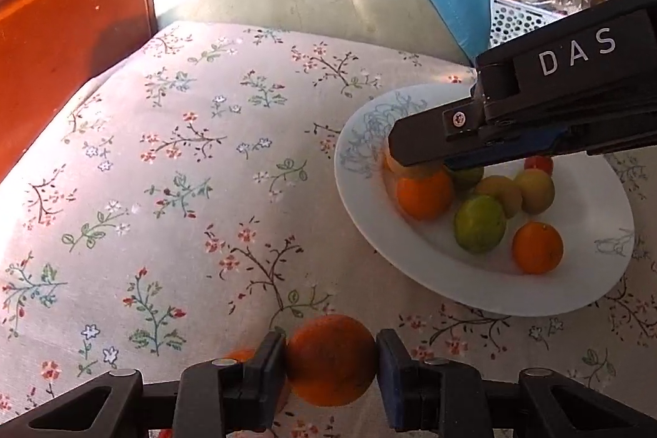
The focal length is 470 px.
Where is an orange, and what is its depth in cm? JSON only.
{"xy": [332, 358], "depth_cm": 14.0}
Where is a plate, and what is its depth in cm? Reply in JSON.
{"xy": [592, 213], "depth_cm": 28.1}
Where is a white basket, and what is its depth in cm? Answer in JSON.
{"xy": [512, 19], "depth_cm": 111.4}
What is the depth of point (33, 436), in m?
0.061
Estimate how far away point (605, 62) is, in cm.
8.5
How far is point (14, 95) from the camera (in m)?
0.271
